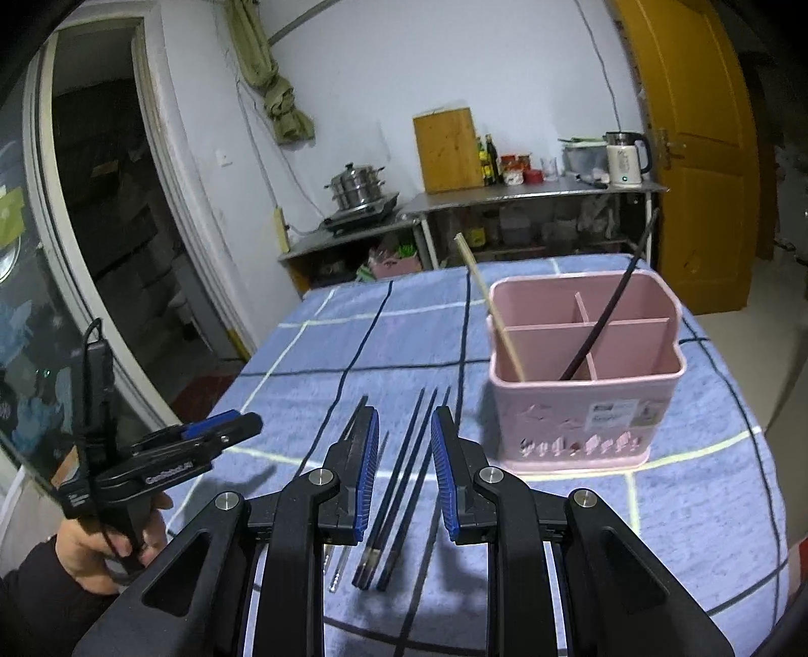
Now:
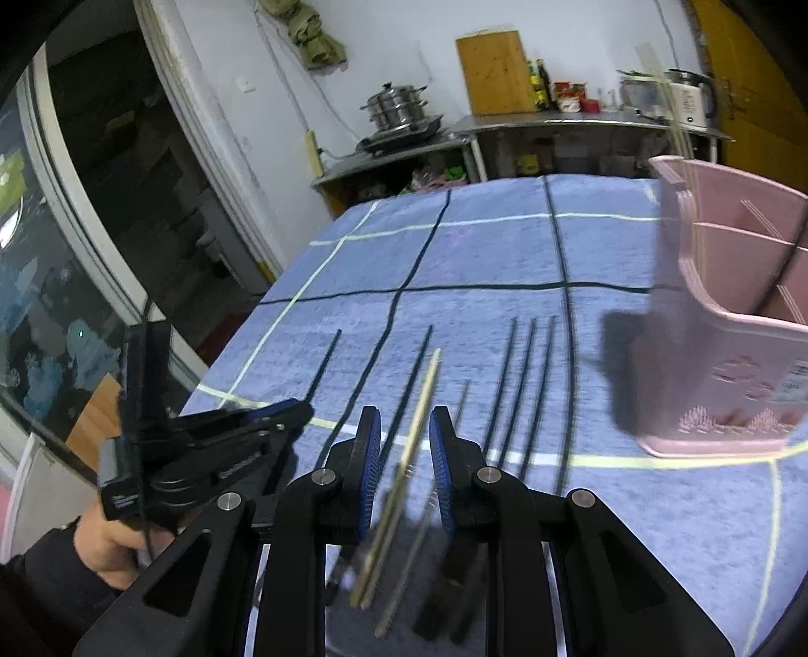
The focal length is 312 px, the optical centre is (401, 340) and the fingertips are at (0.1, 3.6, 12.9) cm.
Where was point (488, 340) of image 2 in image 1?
[403, 404]
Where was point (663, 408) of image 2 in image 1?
[508, 441]
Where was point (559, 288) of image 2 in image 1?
[457, 365]
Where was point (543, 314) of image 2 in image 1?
[443, 385]
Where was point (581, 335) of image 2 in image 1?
[466, 398]
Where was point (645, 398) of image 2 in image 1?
[502, 436]
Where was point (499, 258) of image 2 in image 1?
[420, 343]
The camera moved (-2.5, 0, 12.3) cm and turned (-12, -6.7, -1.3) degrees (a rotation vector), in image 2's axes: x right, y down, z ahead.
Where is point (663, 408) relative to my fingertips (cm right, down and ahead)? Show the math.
Same point in image 1: (508, 441)
Lens distortion: too large to triangulate
Depth by eye ≈ 11.6 cm
Right of the camera ≈ 13.6 cm
Down from the camera ≈ 3.5 cm
Offset = (right, down, depth) - fingertips = (13.6, 3.5, 11.6) - (0.1, 3.6, 12.9) = (13.5, -0.1, -1.3) cm
Between the fingers? no
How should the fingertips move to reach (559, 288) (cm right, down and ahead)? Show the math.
Same point in image 1: (457, 365)
Lens distortion: too large to triangulate
Depth by eye ≈ 24.5 cm
Right of the camera ≈ 13.8 cm
Down from the camera ≈ -4.5 cm
Offset = (right, down, depth) - fingertips = (13.8, -4.5, 24.5) - (0.1, 3.6, 12.9) = (13.7, -8.1, 11.6) cm
Between the fingers? no
